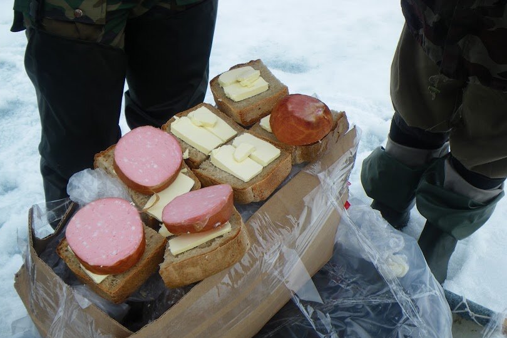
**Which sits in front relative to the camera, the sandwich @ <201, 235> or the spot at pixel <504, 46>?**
The sandwich @ <201, 235> is in front.

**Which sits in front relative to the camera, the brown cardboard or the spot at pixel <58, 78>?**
The brown cardboard is in front.

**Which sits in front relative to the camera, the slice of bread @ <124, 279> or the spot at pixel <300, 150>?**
The slice of bread @ <124, 279> is in front.

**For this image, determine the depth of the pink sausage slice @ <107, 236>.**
The pink sausage slice @ <107, 236> sits about 27.5 inches away.

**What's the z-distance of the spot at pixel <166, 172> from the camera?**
That's 29.8 inches.

